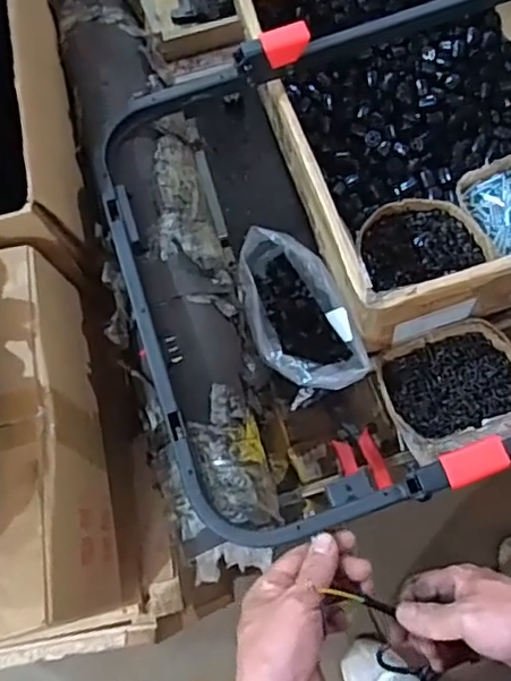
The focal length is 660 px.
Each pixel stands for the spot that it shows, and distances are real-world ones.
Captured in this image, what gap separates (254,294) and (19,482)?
1.040 ft

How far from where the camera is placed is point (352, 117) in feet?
2.794

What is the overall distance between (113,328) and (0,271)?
11.9cm

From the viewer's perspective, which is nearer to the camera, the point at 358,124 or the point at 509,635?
the point at 509,635

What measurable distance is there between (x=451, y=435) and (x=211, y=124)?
0.575 m

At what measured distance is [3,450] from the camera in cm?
61.9

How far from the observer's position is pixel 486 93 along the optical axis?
849 millimetres

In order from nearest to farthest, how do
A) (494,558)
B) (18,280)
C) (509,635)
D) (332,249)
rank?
1. (509,635)
2. (18,280)
3. (332,249)
4. (494,558)

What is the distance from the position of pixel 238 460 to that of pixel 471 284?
1.014 ft

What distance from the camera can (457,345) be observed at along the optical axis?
2.690 feet

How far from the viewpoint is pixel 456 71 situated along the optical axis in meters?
0.858

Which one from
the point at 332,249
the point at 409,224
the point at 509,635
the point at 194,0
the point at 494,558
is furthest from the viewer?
the point at 194,0

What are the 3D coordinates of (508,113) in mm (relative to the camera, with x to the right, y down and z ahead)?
(338, -303, 835)

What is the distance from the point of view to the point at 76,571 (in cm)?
61.5

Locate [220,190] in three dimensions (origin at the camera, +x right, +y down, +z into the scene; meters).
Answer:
(-0.052, -0.222, 0.962)

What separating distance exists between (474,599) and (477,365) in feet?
1.033

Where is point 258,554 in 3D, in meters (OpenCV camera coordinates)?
(0.005, 0.200, 0.656)

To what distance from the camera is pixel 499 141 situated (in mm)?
840

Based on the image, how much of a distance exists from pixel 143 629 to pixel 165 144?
1.840 ft

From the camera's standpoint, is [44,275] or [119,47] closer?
[44,275]

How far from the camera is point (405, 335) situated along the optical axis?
0.785 m

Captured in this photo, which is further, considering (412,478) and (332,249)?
(332,249)

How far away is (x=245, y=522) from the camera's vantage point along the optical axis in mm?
635
